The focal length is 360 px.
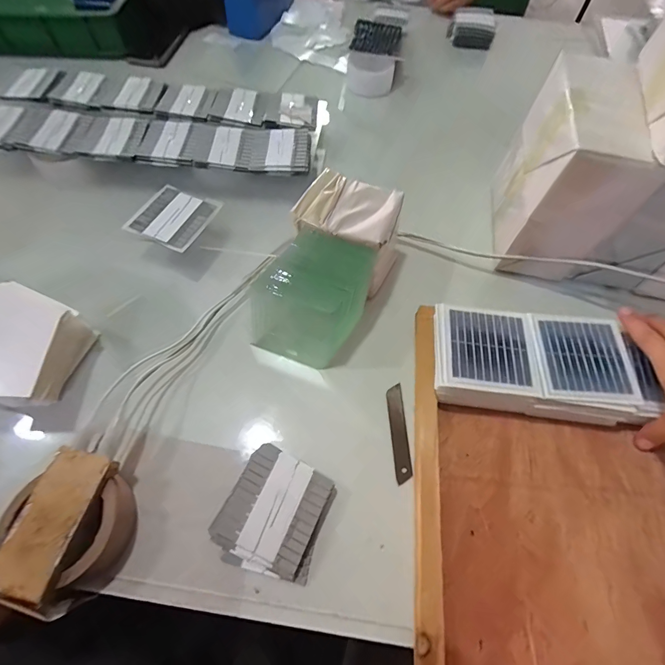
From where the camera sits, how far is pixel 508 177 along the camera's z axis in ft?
1.646

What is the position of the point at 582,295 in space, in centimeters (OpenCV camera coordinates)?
(33.5, -4.9, 48.3)

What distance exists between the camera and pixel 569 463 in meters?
0.370

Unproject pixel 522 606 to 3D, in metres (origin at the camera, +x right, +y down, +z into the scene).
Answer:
(0.165, 0.238, 0.314)

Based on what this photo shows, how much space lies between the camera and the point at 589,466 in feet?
1.214

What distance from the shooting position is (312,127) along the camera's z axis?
0.551m

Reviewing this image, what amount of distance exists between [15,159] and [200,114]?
0.272 meters

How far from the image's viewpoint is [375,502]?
0.357 metres

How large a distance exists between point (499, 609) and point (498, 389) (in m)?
0.189

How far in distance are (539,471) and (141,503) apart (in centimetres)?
39.4

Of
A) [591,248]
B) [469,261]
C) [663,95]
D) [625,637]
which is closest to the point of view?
[625,637]

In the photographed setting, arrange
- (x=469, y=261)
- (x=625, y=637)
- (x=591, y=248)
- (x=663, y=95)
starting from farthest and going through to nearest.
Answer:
1. (x=469, y=261)
2. (x=591, y=248)
3. (x=663, y=95)
4. (x=625, y=637)

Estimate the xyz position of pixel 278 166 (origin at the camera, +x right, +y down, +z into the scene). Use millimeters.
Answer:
(-74, -230, 498)

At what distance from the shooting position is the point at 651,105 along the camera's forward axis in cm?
35.7

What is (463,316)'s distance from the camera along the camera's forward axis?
1.284 feet

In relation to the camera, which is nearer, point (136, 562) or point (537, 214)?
point (136, 562)

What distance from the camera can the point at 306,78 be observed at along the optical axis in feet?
2.305

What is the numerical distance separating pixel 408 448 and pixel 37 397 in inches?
15.21

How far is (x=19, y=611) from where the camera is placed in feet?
0.912

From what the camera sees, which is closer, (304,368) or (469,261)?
(304,368)

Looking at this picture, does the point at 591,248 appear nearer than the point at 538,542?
No

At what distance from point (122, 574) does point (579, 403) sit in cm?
45.4

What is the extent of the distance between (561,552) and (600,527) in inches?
1.88
